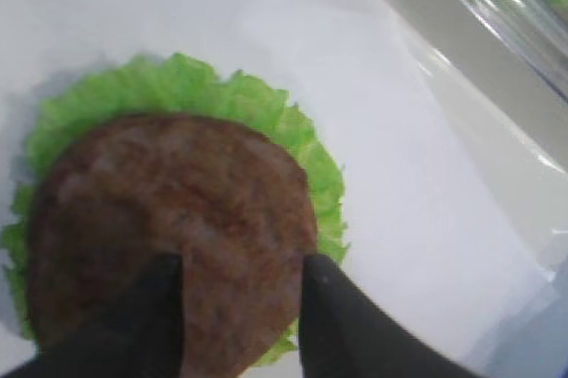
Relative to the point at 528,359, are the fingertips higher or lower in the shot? higher
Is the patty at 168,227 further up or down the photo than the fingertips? up
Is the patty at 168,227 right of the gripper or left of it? left
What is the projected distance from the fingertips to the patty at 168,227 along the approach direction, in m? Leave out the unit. 0.043
